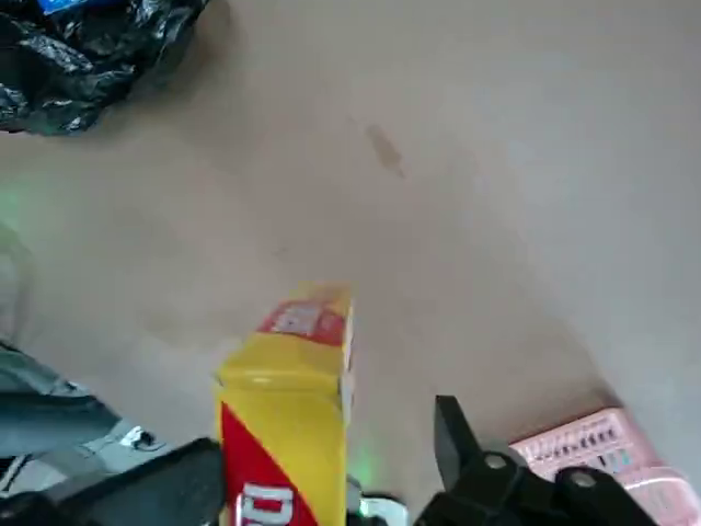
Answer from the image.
far object the spot at pixel (529,491) vs the spot at pixel (307,328) = spot at pixel (307,328)
distance the spot at pixel (535,63) to the spot at pixel (141,345) (centimeters) = 71
the spot at pixel (553,511) depth estimate (centimeters) = 9
